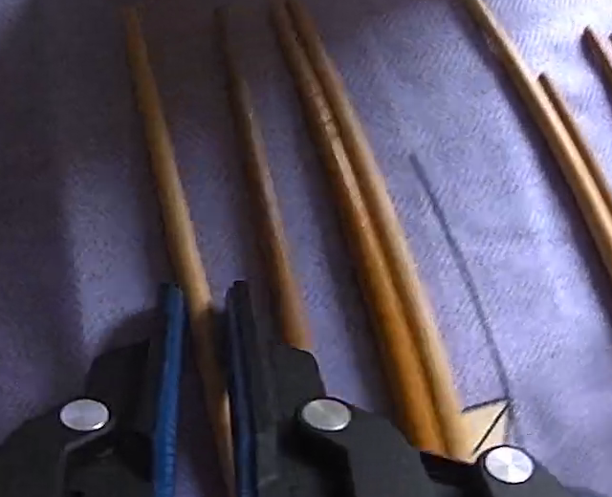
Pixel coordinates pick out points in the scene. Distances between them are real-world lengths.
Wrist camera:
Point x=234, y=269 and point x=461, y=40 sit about 88 mm from each other.
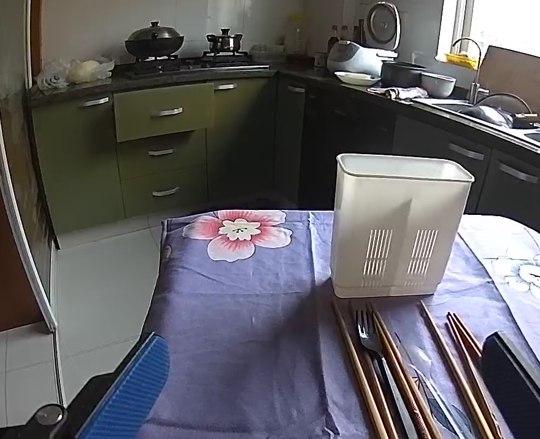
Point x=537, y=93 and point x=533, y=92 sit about 16 mm from each other.
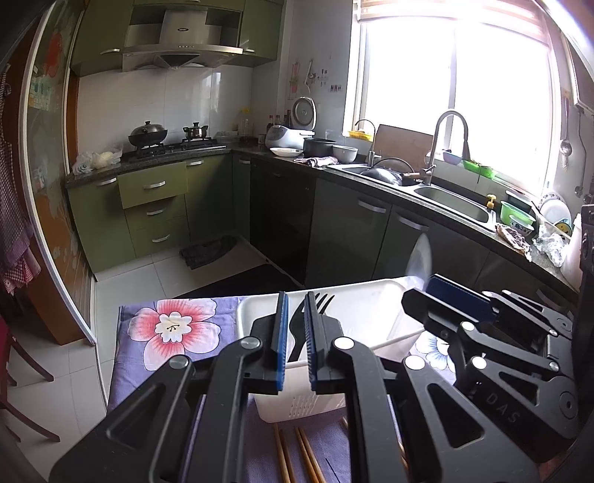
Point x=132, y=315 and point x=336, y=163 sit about 1139 mm from each other.
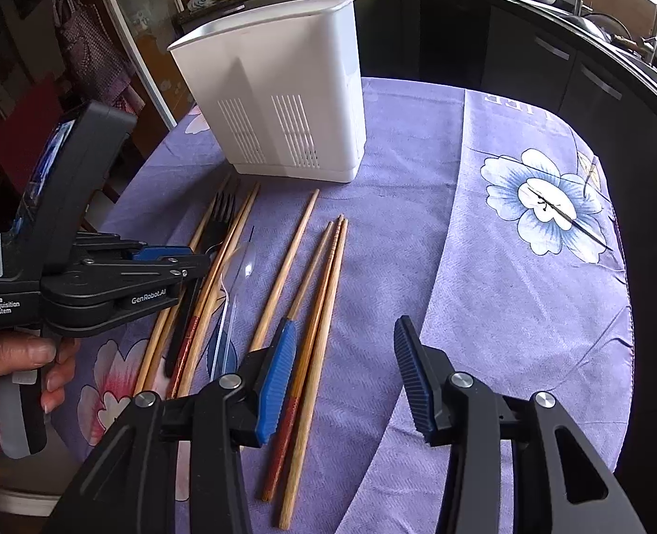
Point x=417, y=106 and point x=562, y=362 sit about 313 mm from each other.
